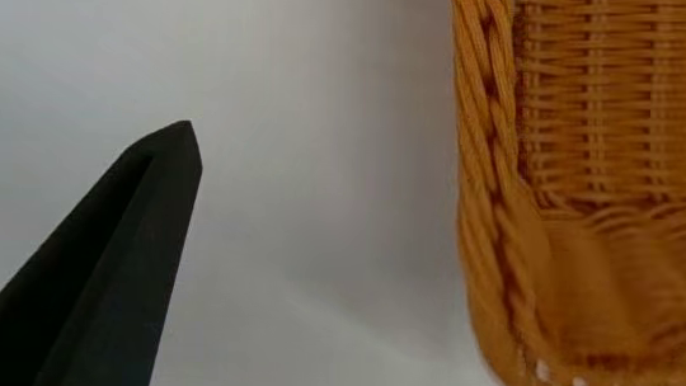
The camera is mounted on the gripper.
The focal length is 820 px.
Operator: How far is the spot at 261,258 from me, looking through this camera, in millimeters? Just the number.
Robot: 282
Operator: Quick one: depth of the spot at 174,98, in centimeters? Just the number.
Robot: 27.3
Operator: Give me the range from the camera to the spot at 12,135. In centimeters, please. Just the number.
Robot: 26.8
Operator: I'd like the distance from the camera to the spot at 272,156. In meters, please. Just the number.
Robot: 0.279
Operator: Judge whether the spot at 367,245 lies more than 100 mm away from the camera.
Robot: yes
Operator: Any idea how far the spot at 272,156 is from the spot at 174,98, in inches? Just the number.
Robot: 1.4
